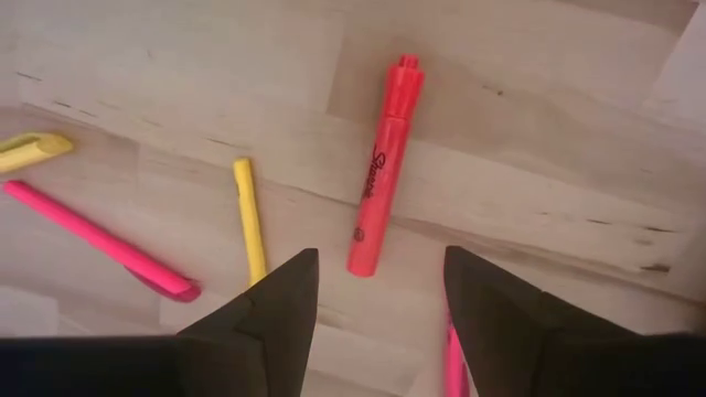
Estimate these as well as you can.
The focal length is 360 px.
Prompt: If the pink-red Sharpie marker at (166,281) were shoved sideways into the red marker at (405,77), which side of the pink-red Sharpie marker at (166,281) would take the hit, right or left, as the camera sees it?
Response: right

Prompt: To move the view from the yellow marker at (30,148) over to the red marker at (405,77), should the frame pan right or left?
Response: right

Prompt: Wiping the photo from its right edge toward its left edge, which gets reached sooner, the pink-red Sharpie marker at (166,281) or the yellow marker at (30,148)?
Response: the pink-red Sharpie marker

